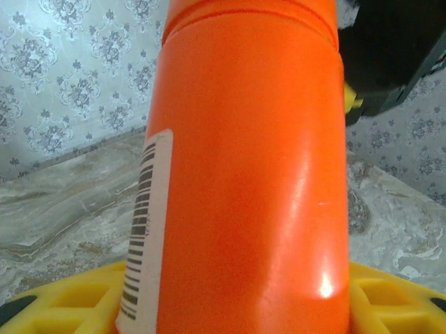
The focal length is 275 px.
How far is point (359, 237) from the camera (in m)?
0.447
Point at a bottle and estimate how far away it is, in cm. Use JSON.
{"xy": [244, 160], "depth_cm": 5.1}
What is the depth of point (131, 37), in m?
0.440
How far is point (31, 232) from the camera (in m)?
0.347
